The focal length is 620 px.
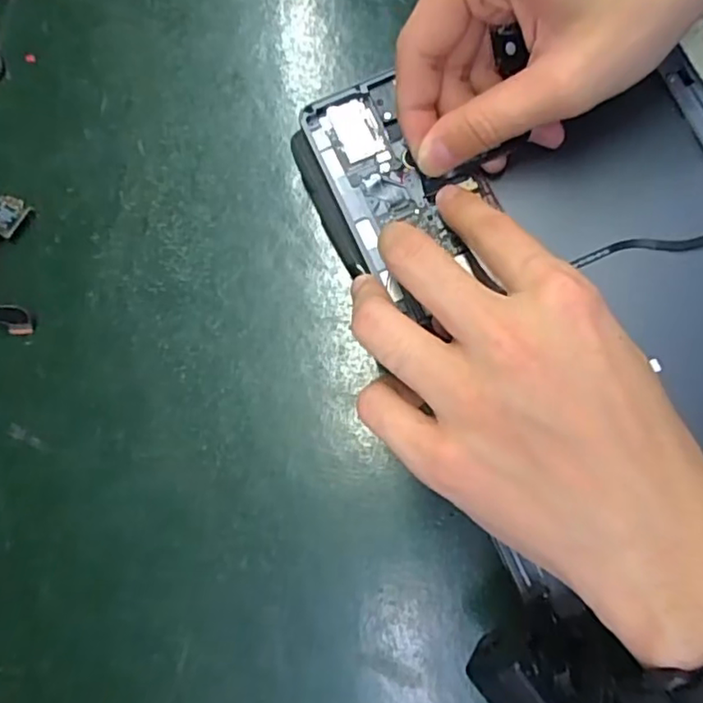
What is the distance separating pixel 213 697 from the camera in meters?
0.268

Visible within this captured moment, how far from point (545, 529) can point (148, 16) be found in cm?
31.5

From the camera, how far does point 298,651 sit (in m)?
0.266

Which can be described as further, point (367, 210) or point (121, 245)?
point (121, 245)

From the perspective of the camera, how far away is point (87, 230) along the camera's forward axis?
0.305m

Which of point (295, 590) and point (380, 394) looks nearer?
point (380, 394)

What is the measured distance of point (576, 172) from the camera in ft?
0.898

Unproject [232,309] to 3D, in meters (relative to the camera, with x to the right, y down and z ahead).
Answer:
(-0.055, -0.020, 0.293)

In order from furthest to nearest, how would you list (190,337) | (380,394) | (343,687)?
(190,337), (343,687), (380,394)

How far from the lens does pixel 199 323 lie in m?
0.293

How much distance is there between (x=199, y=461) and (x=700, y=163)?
25.9cm

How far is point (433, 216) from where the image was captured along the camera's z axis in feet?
0.867

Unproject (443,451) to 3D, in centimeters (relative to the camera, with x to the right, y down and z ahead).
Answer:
(2.9, 3.1, 19.3)

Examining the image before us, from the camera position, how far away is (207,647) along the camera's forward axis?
0.887 feet

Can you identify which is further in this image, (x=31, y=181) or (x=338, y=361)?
(x=31, y=181)

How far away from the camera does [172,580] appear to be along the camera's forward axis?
27.3 cm

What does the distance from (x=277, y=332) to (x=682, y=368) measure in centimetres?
17.6

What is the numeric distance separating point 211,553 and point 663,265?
0.230 metres

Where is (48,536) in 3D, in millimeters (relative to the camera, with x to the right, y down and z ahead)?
(-131, 81, 280)

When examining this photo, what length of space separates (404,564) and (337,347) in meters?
0.099

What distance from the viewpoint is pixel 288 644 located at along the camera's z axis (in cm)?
26.7

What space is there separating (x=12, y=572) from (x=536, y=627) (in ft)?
0.720

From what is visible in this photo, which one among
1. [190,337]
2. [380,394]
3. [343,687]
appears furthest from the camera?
[190,337]
